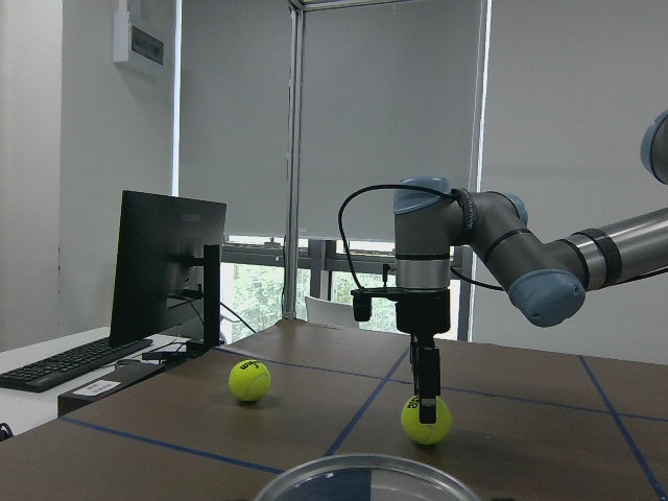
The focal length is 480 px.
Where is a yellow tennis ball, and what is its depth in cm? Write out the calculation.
Position in the image: (248, 381)
Edges: (249, 359), (249, 401)
Size in pixels = 401 − 359 = 42 px
Physical size ≈ 6.6 cm
Distance = focal length × physical size / size in pixels = 480 × 6.6 / 42 = 75.4 cm
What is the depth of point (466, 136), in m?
2.34
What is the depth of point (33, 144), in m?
2.03
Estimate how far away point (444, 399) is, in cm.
85.4
